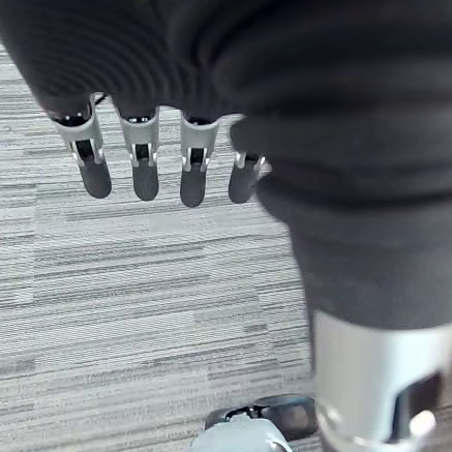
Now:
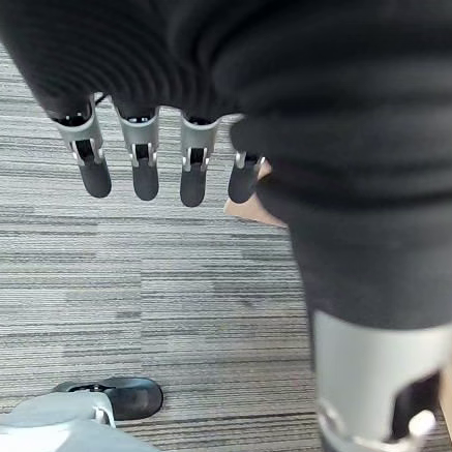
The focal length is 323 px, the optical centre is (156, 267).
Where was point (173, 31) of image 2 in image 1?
on the gripper
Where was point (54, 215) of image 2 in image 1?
[164, 245]
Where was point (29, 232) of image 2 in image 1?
[146, 263]
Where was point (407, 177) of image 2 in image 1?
on the gripper
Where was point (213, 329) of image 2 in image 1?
hidden
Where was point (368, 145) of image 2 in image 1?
on the gripper
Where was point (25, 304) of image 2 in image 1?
[161, 330]
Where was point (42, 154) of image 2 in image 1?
hidden
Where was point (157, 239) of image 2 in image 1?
[262, 254]
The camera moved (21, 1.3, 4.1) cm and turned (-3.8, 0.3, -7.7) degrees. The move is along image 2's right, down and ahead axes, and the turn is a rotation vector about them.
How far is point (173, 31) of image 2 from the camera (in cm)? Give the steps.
Match in image 1: it moves with the camera, so can't triangulate
Depth ≈ 6.1 cm
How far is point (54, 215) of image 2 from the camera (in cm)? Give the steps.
Match in image 1: (164, 245)
Lens distortion: small
Corrected for the turn = (164, 245) rotated by (3.8, -0.3, 7.7) degrees = (167, 225)
Shift in x = 167 - 54 = 113 px
Pixels from centre = 167 - 156 = 11 px
Depth = (focal length · move right - pixels from centre · move ahead) / shift = (323 · 21 - 11 · 4.1) / 113 = (6783 - 45.1) / 113 = 6737.9 / 113 = 59.6 cm
